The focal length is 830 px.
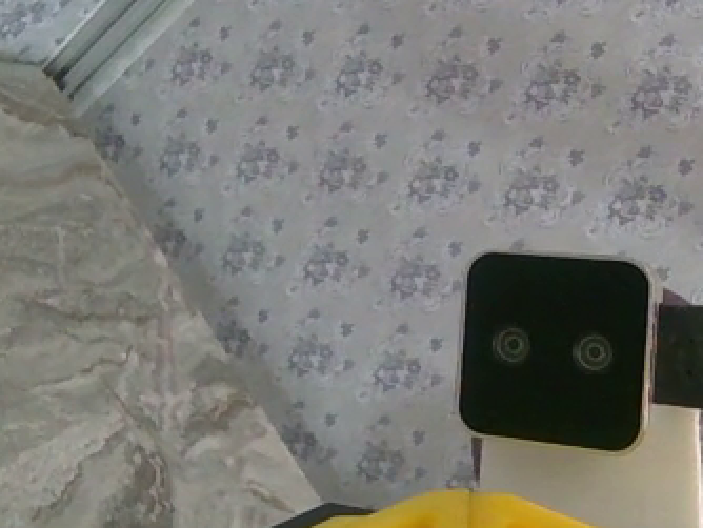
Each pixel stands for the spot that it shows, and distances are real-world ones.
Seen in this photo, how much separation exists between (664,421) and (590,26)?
1.735 feet

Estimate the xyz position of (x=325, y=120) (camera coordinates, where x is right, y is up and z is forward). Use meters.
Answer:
(-0.023, 0.129, 0.750)

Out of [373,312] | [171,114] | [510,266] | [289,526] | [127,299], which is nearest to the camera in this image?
[289,526]

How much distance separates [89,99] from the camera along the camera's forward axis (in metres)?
0.856

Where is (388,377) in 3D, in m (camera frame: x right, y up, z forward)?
(0.034, -0.102, 0.751)

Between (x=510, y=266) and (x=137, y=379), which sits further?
(x=137, y=379)

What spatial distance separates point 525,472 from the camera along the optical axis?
182mm

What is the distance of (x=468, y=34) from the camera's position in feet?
2.236

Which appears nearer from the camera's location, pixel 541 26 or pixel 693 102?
pixel 693 102

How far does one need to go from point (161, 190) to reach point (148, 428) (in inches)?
11.27

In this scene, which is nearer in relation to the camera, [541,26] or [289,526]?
[289,526]

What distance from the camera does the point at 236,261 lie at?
2.651 feet

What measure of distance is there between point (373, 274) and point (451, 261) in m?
0.075

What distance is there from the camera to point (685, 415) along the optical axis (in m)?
0.172

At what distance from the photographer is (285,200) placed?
77.8 centimetres

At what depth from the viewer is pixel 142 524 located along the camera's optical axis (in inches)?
22.63

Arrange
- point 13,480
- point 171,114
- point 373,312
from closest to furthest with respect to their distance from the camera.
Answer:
point 13,480, point 373,312, point 171,114

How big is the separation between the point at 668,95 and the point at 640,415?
51.3cm

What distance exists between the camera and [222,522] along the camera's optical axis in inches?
24.69

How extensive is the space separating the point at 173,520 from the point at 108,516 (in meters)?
0.050

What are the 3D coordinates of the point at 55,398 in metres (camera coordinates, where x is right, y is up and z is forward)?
(-0.196, -0.090, 0.585)

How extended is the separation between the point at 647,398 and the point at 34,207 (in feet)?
1.979

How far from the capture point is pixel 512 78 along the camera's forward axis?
0.669 metres
